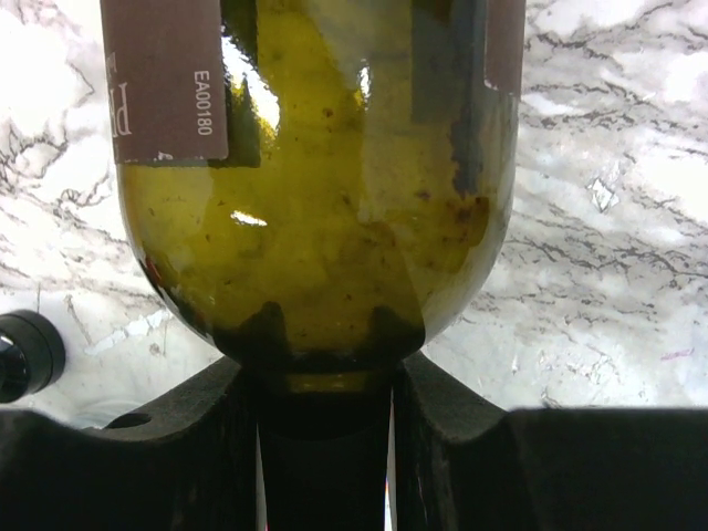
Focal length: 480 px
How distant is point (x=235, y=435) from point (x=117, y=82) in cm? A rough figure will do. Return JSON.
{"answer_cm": 7}
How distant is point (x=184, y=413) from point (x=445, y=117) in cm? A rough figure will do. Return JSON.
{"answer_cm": 6}
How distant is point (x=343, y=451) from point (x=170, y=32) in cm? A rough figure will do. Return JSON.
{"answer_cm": 9}
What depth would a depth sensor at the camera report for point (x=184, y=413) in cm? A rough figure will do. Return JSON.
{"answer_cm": 8}
